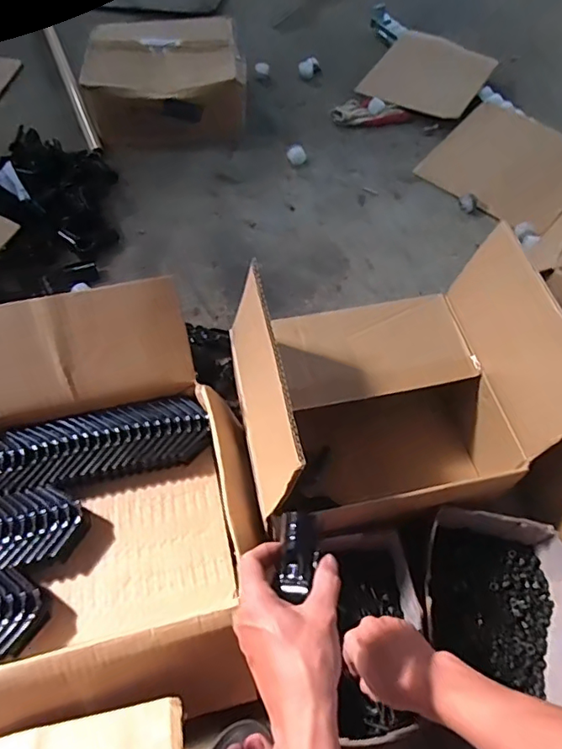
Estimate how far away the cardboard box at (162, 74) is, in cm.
116.6
